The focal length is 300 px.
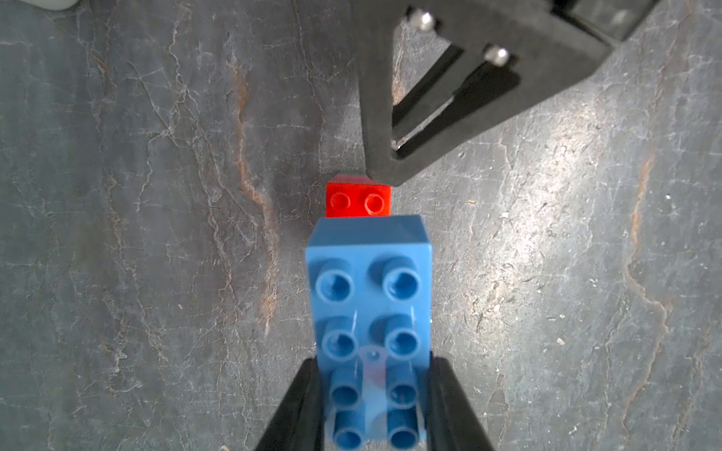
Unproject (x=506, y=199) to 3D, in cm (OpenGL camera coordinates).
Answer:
(9.8, 1.7, -19.9)

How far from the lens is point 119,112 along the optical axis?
0.199 metres

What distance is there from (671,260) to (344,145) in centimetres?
23.8

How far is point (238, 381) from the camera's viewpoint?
244 millimetres

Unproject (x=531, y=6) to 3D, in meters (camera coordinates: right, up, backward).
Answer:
(0.036, 0.044, -0.060)

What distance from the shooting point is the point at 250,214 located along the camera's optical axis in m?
0.211

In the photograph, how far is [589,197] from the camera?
195mm

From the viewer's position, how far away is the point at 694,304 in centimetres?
20.8

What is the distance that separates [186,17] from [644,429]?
42.8cm

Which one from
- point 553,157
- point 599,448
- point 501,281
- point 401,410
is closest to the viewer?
point 401,410

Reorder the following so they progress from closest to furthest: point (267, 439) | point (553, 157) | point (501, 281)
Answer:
point (267, 439), point (553, 157), point (501, 281)

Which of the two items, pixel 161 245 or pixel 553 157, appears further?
pixel 161 245

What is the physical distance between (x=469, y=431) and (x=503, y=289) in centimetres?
16.7

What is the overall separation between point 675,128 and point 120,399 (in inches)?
17.24

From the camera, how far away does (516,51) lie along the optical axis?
0.223ft

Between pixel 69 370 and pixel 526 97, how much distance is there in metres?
0.348

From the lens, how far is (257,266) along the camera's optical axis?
0.220 metres

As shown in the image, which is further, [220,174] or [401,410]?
[220,174]

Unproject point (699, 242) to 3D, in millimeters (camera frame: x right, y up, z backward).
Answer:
(232, -11, -198)

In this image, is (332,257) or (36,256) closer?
(332,257)

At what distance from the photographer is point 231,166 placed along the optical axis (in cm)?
20.4

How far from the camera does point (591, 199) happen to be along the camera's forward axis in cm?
19.6

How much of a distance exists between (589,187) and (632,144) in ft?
0.117
